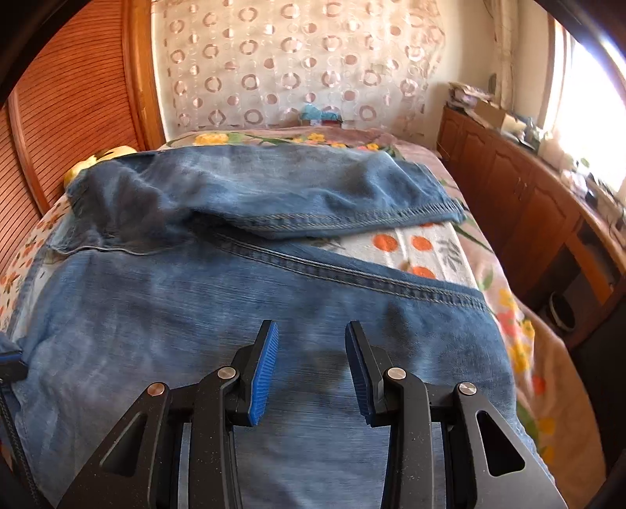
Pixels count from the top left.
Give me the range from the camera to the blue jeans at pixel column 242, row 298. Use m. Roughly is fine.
The camera is 0.13 metres from the blue jeans at pixel column 242, row 298.
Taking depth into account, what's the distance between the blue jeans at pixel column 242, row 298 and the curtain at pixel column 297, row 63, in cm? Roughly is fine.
The distance is about 190 centimetres.
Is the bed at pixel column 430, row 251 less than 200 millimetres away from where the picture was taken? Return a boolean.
true
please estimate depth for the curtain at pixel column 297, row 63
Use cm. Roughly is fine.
130 centimetres.
